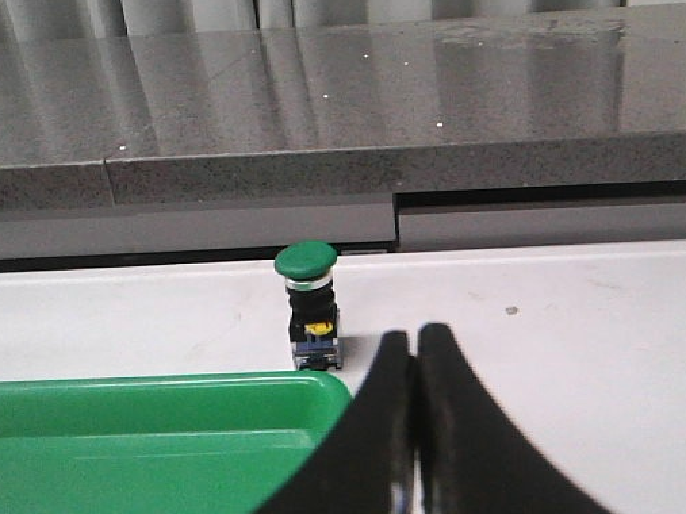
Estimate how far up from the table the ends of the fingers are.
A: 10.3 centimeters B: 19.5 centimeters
B
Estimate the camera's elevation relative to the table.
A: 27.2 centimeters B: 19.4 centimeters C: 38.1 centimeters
A
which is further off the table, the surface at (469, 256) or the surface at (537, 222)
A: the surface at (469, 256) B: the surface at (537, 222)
B
